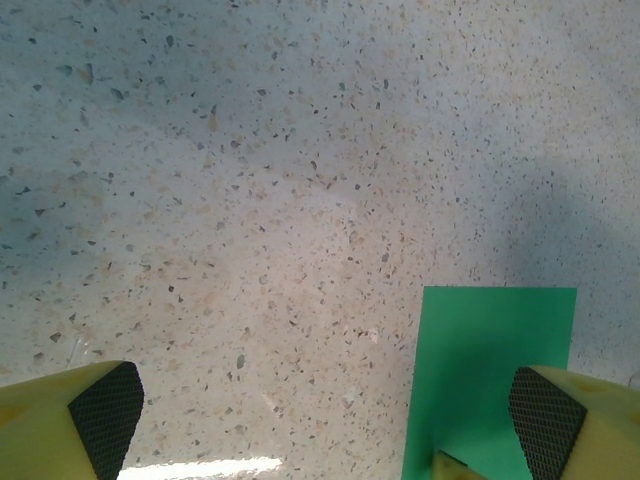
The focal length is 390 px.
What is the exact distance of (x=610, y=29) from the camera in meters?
0.314

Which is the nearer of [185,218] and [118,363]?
[118,363]

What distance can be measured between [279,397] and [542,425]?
0.111 metres

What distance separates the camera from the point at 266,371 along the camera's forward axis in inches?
6.39

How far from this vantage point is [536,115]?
26.3 cm

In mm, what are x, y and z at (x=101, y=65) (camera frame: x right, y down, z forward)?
(-68, -54, 121)

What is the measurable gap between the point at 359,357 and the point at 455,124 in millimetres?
137

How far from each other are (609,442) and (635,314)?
0.444 m

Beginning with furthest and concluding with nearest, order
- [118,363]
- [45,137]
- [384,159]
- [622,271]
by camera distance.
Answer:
[622,271], [384,159], [45,137], [118,363]

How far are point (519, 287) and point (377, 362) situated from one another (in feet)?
0.437

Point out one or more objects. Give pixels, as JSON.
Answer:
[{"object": "bright glare strip", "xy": [190, 467]}]

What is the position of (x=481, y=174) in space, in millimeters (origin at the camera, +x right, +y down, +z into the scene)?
(97, -39, 234)

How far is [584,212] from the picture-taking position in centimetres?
31.6

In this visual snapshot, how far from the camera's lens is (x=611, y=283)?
36.0 centimetres

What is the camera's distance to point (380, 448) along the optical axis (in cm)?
20.4

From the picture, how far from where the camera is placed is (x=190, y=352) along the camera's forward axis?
14.4 centimetres

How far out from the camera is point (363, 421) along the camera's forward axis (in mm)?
196

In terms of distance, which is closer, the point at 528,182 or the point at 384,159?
the point at 384,159
